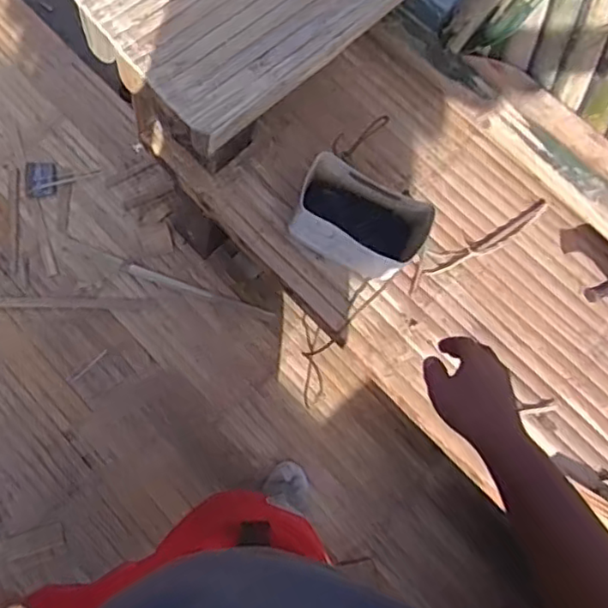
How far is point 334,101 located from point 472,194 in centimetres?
28.4

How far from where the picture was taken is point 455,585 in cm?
141.0

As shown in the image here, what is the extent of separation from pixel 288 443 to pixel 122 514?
38.2 cm

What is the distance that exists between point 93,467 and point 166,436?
16.9 centimetres

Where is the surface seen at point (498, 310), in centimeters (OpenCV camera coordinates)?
(30.0, 0.4, 109.3)

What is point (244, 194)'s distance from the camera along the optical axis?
1.044 meters

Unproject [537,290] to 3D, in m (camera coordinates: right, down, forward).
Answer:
(0.366, -0.028, 1.115)

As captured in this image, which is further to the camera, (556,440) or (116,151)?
(116,151)

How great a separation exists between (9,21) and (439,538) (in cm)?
161.7

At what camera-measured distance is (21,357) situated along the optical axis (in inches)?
52.77

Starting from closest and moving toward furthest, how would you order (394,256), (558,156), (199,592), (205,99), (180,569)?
(199,592) < (180,569) < (205,99) < (394,256) < (558,156)

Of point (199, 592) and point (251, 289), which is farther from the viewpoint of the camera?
point (251, 289)

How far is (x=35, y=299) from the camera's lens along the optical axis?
1374mm

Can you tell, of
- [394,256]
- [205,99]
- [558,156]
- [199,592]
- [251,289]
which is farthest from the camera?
[251,289]

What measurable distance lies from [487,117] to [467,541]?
86.9 centimetres

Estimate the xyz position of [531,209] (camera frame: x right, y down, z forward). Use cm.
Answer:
(37.1, -16.5, 114.2)

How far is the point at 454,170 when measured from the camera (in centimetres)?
113.7

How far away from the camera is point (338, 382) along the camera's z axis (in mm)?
1473

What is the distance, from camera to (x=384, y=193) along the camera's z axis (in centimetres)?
99.2

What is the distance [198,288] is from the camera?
1.466 meters

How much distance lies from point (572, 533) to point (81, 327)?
1108 mm

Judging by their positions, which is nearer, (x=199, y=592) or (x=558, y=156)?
(x=199, y=592)

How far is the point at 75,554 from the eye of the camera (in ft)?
4.169
